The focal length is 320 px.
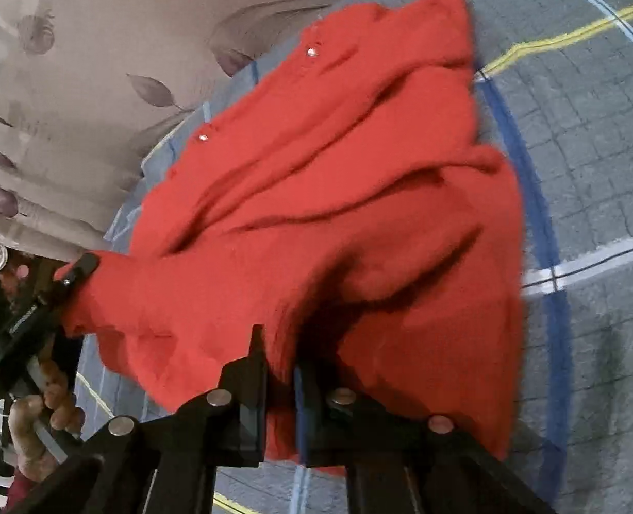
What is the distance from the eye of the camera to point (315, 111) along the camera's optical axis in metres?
0.180

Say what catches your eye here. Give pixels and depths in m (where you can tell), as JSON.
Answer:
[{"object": "plaid cover", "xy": [614, 136]}, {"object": "sweater", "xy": [356, 162], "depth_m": 0.152}]

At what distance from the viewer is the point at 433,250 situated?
0.109m

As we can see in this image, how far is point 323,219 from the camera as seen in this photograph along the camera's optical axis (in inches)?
6.44

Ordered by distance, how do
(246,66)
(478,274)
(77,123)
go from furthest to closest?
1. (77,123)
2. (246,66)
3. (478,274)

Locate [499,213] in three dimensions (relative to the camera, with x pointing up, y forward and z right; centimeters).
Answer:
(1.5, 9.9, 6.5)

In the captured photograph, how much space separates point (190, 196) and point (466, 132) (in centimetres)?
21.6

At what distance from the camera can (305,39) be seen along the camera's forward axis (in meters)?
0.242

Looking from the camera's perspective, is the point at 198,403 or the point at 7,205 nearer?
the point at 198,403

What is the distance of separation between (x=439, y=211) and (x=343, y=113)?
8.7 centimetres

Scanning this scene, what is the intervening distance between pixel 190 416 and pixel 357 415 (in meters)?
0.043

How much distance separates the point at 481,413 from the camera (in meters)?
0.081

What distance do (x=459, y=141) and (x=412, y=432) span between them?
0.103 metres

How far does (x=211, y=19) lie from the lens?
277 millimetres

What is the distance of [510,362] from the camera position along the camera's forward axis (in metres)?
0.084

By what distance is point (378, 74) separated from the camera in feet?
0.492

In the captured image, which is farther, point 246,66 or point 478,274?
point 246,66

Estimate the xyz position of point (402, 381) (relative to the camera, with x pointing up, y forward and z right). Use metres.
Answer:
(-0.044, 0.104, 0.031)
